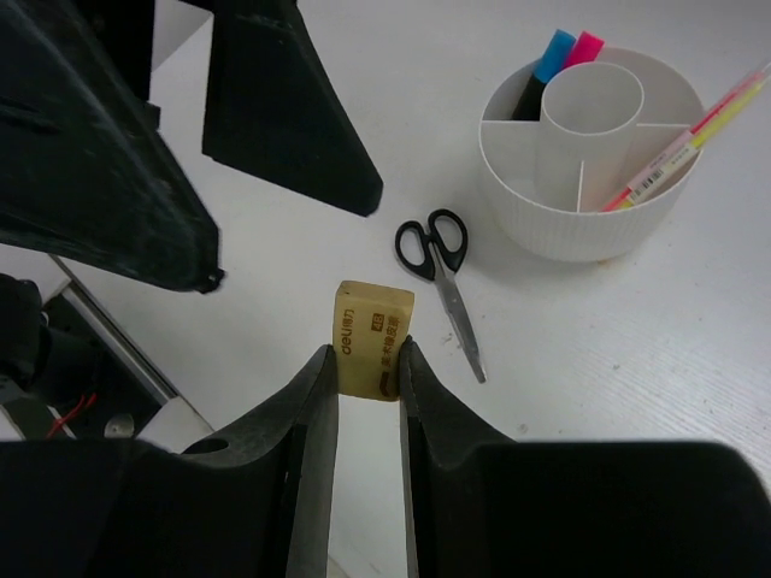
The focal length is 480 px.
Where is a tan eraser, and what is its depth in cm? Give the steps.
Location: (371, 335)
Edges: (358, 396), (377, 284)
Size in pixels = √((377 − 358)² + (396 − 284)²) = 114 px
Physical size ≈ 3.4 cm
Depth = focal length × physical size ÷ size in pixels = 480 × 3.4 ÷ 114 = 14.3 cm
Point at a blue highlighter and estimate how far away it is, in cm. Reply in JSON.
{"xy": [554, 54], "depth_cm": 34.1}
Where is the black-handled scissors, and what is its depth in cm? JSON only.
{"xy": [443, 271], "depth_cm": 40.9}
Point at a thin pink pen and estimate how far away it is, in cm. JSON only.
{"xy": [672, 148], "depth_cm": 30.9}
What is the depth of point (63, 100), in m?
0.078
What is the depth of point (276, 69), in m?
0.163
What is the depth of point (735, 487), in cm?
3.1
